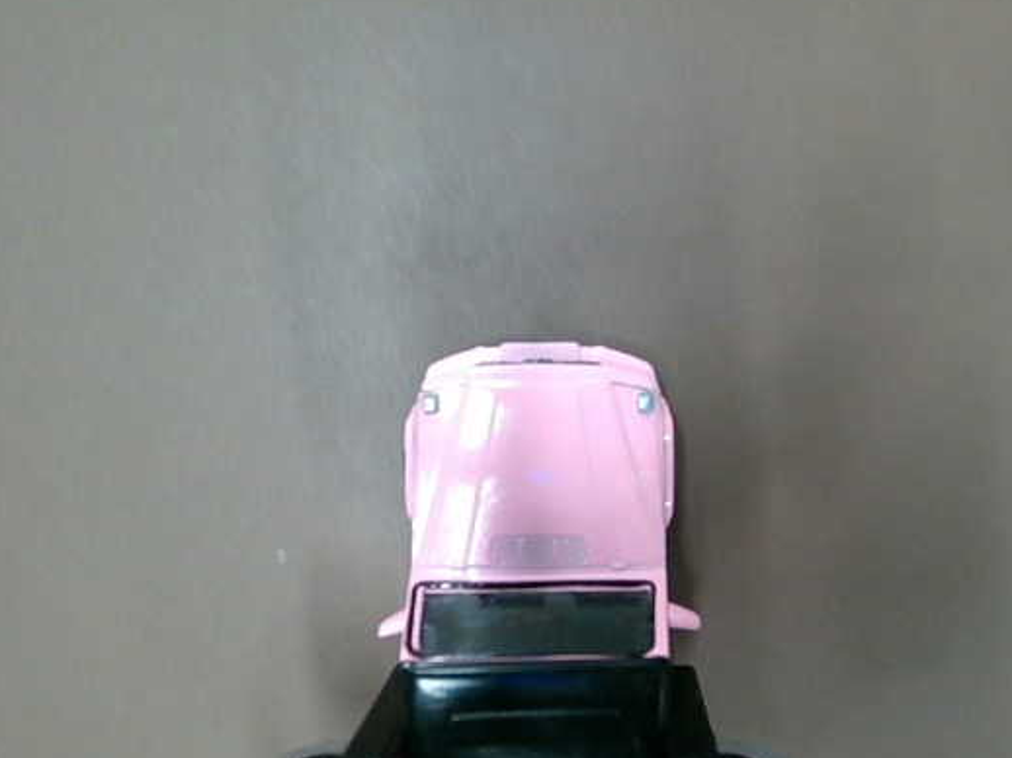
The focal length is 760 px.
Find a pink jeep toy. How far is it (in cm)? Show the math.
Location: (538, 442)
Edges: (534, 345), (539, 657)
Span in pixels = sqrt((539 - 534)**2 + (657 - 345)**2) = 312 px
Physical span ~ 5.5 cm
Distance = focal length * physical span / span in pixels = 760 * 5.5 / 312 = 13.4 cm
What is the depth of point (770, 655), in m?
0.167
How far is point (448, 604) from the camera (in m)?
0.125
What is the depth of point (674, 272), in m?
0.162
